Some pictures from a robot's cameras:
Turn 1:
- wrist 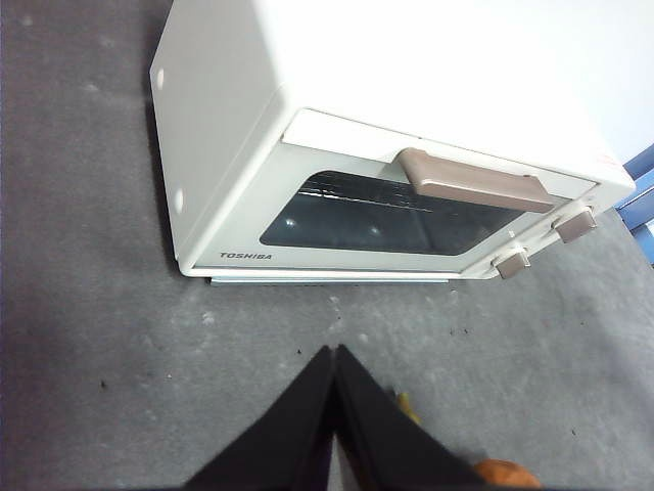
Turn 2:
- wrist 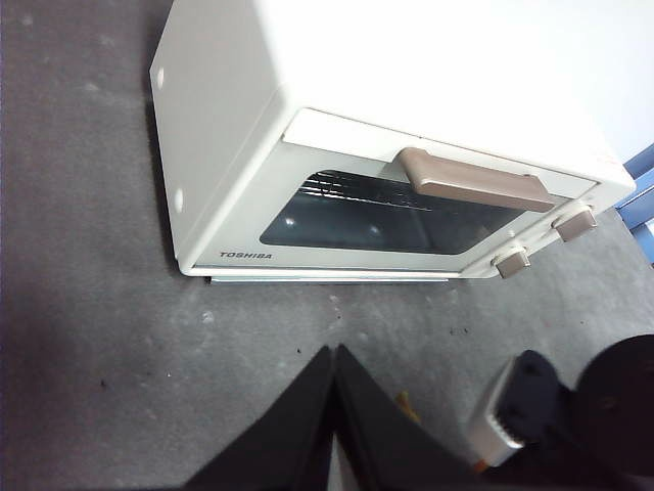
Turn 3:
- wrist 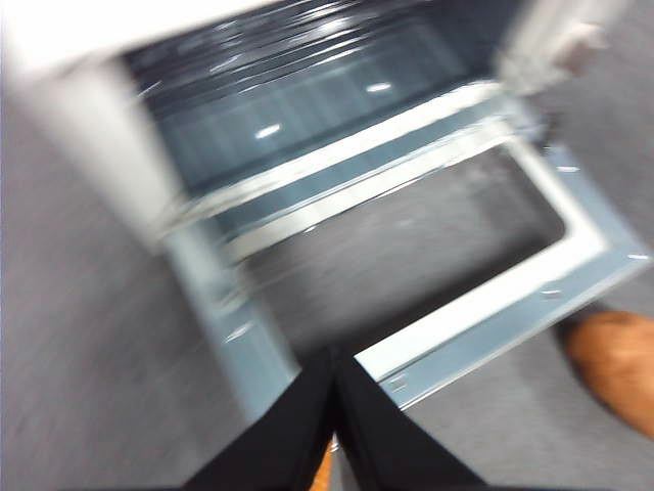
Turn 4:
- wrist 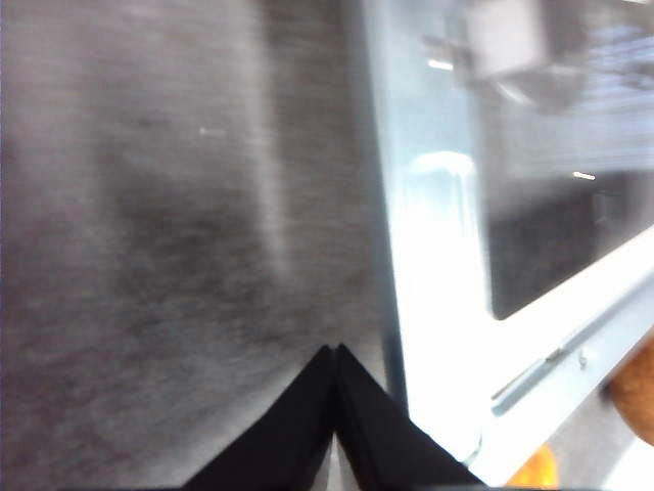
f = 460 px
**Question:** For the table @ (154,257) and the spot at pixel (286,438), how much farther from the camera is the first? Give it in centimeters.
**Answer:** Approximately 2.2 cm

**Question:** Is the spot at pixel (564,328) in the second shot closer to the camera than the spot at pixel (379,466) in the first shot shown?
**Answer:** No

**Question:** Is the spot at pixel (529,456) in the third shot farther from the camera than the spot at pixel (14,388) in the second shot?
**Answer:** Yes

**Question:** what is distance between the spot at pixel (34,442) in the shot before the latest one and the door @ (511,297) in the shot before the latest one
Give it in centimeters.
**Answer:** Approximately 31.6 cm

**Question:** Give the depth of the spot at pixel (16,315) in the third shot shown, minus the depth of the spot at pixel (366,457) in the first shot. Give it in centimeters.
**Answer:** 24.2 cm

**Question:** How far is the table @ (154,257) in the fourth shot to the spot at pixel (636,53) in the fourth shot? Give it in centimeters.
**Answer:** Approximately 30.1 cm

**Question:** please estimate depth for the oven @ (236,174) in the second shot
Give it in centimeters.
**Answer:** Approximately 25.6 cm

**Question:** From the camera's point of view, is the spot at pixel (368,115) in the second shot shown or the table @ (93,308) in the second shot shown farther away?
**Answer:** The table @ (93,308) in the second shot shown

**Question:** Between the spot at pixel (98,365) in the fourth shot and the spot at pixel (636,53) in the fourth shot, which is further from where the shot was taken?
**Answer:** The spot at pixel (636,53) in the fourth shot

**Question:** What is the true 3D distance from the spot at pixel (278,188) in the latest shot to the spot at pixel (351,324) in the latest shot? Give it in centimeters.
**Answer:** Approximately 4.8 cm

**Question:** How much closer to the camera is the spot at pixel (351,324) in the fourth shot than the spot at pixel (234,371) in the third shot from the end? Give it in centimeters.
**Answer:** 20.4 cm

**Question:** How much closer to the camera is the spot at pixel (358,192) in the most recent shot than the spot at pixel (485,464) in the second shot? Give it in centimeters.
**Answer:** 14.4 cm

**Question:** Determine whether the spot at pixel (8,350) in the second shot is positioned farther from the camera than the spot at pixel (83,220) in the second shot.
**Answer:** No

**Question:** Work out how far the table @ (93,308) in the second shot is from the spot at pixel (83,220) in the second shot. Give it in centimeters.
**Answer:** Approximately 7.1 cm

